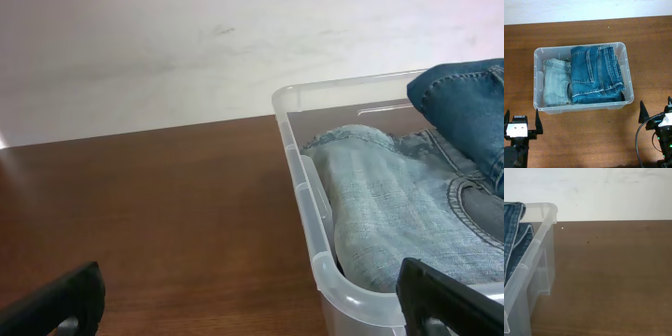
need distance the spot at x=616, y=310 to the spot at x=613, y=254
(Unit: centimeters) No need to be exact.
16

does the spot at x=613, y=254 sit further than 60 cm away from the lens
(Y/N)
N

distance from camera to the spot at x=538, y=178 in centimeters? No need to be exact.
56

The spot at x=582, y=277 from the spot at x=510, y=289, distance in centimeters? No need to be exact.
23

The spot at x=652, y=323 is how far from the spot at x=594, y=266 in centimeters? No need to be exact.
17

